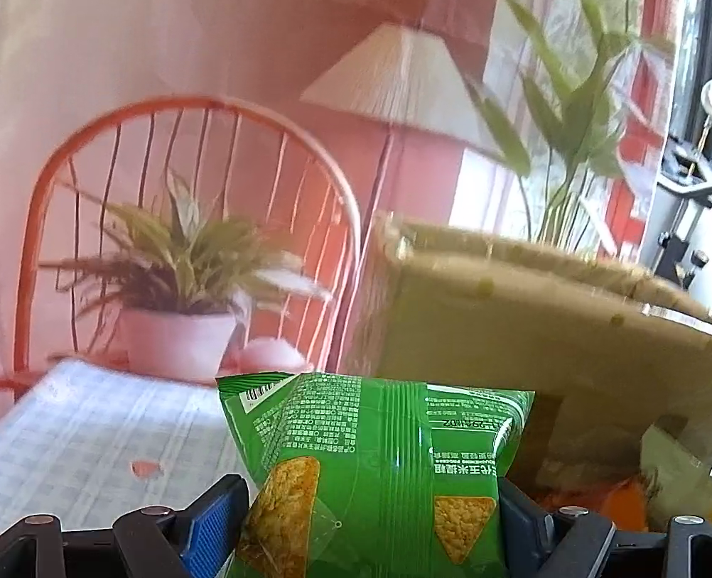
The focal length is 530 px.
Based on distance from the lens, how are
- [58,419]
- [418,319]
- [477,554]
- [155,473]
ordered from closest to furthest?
[477,554], [418,319], [155,473], [58,419]

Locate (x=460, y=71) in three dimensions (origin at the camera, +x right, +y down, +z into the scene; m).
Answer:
(0.130, -0.280, 0.631)

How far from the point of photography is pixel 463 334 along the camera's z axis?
1.024 ft

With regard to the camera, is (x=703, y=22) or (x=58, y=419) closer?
(x=58, y=419)

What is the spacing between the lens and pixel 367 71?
0.594m

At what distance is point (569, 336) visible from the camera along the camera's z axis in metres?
0.311

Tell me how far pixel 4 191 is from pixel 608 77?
2.695 feet

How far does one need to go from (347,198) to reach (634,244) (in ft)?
1.699

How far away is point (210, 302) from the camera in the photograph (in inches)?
24.37

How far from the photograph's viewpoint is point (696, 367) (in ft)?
1.043

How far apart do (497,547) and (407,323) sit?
20.2 cm

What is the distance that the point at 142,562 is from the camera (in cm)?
7.5

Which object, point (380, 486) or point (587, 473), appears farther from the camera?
point (587, 473)

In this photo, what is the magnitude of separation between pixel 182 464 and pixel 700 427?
0.425m

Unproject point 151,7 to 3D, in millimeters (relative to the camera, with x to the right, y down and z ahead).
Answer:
(-218, -312, 490)

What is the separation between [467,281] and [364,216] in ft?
1.197

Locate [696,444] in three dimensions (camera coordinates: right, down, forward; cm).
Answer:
(26.5, 11.2, 33.9)

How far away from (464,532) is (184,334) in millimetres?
550

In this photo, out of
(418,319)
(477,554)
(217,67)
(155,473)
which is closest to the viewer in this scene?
(477,554)

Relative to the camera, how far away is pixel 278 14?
21.24 inches

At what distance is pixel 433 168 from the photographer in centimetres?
66.5

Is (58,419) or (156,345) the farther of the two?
(156,345)

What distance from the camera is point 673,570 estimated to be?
0.065m
